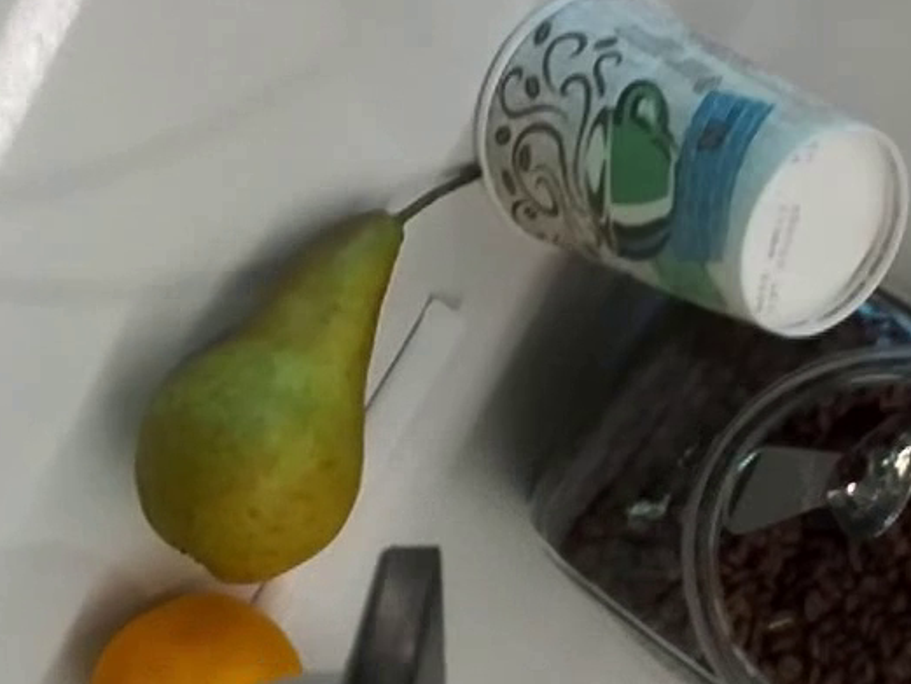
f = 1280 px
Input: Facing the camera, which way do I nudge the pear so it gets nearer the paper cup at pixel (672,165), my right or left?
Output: left
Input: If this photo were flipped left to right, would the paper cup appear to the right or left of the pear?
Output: left
